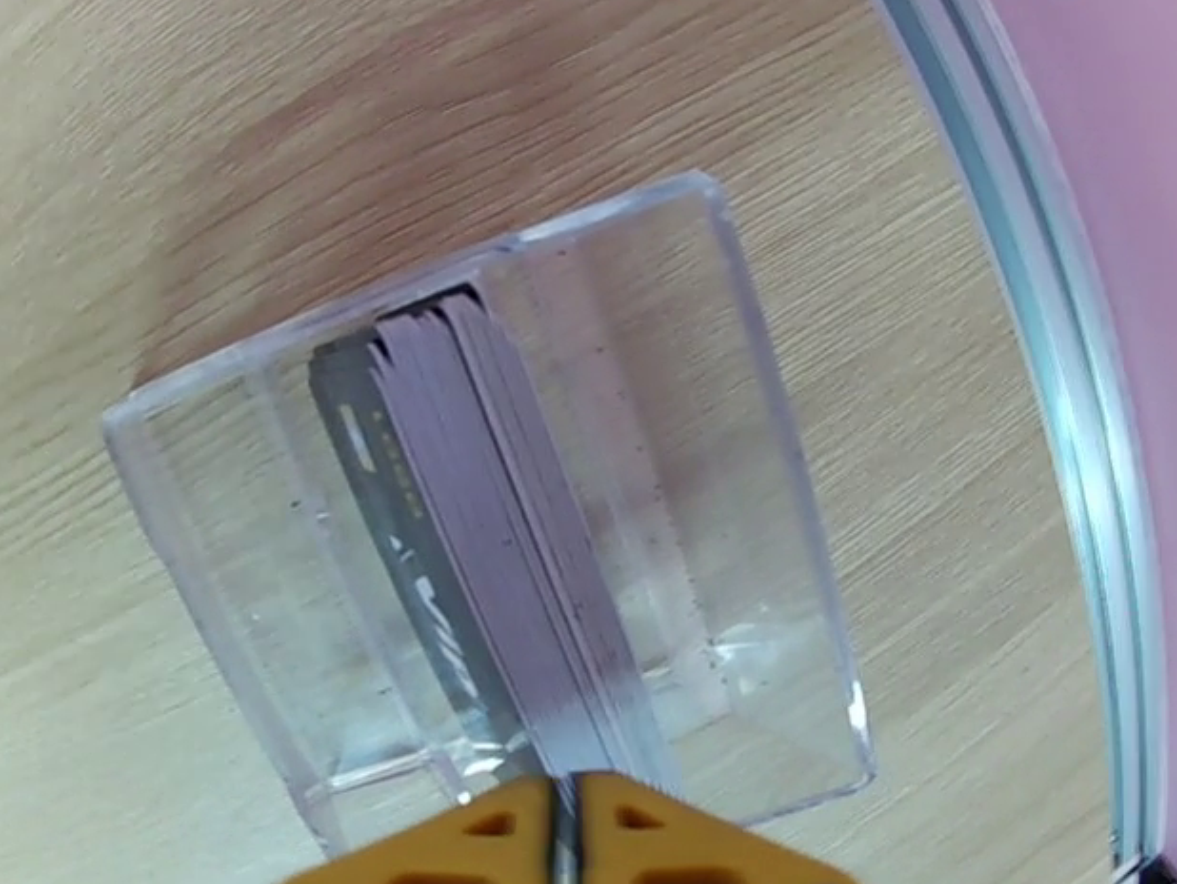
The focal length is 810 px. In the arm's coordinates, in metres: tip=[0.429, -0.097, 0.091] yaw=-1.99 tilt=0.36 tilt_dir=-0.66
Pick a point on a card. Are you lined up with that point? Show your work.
Card: pixel (534, 570)
Going straight down, the gripper lands at: (531, 584)
Offset right in the picture ≈ -0.003 m
Offset up in the picture ≈ 0.027 m
Picture right, in the arm's axes = (cos(yaw), sin(yaw)) = (cos(-1.99), sin(-1.99)) = (-0.407, -0.913)
Picture up, in the arm's axes = (-sin(yaw), cos(yaw)) = (0.913, -0.407)
Move = offset right * picture right + offset up * picture up = -0.003 * (-0.407, -0.913) + 0.027 * (0.913, -0.407) = (0.026, -0.008) m
Target = tip + move = (0.429, -0.097) + (0.026, -0.008) = (0.455, -0.105) m
Distance to move = sqrt(0.026^2 + (-0.008)^2) = 0.027 m
Lined up (within 0.02 m)? 0.027 >= 0.02, so no
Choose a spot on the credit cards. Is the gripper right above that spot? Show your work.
Credit cards: pixel (475, 513)
Going straight down, the gripper lands at: (531, 584)
Offset right in the picture ≈ -0.010 m
Offset up in the picture ≈ 0.035 m
Picture right, in the arm's axes = (cos(yaw), sin(yaw)) = (cos(-1.99), sin(-1.99)) = (-0.407, -0.913)
Picture up, in the arm's axes = (-sin(yaw), cos(yaw)) = (0.913, -0.407)
Move = offset right * picture right + offset up * picture up = -0.010 * (-0.407, -0.913) + 0.035 * (0.913, -0.407) = (0.036, -0.005) m
Target = tip + move = (0.429, -0.097) + (0.036, -0.005) = (0.465, -0.102) m
Distance to move = sqrt(0.036^2 + (-0.005)^2) = 0.036 m
Lined up (within 0.02 m)? 0.036 >= 0.02, so no
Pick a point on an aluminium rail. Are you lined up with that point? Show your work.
Aluminium rail: pixel (1048, 267)
Going straight down, the gripper lands at: (531, 584)
Offset right in the picture ≈ 0.170 m
Offset up in the picture ≈ 0.076 m
Picture right, in the arm's axes = (cos(yaw), sin(yaw)) = (cos(-1.99), sin(-1.99)) = (-0.407, -0.913)
Picture up, in the arm's axes = (-sin(yaw), cos(yaw)) = (0.913, -0.407)
Move = offset right * picture right + offset up * picture up = 0.170 * (-0.407, -0.913) + 0.076 * (0.913, -0.407) = (0.000, -0.186) m
Target = tip + move = (0.429, -0.097) + (0.000, -0.186) = (0.429, -0.283) m
Distance to move = sqrt(0.000^2 + (-0.186)^2) = 0.186 m
Lined up (within 0.02 m)? 0.186 >= 0.02, so no
